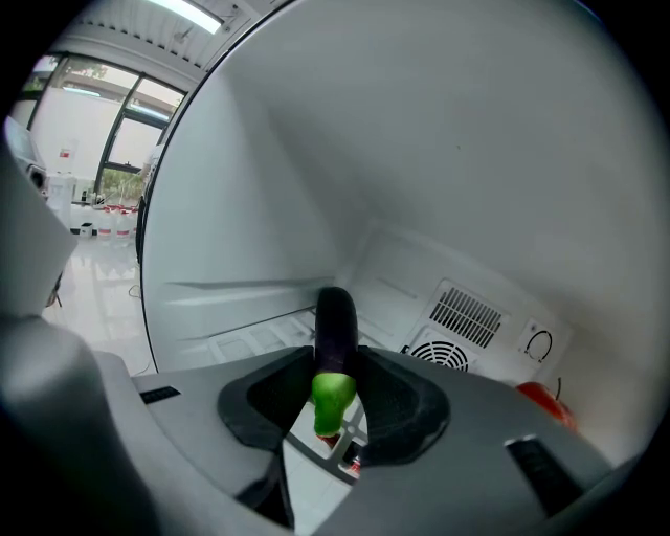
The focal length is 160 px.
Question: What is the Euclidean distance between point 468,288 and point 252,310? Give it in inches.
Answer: 8.8 in.

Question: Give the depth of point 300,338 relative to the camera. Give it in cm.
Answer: 13.8 cm.

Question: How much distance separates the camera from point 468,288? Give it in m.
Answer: 0.151 m.

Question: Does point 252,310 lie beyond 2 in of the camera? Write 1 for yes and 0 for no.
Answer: 1

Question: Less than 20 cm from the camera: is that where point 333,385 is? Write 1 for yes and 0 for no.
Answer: 1

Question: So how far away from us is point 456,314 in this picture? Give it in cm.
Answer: 15.6 cm.

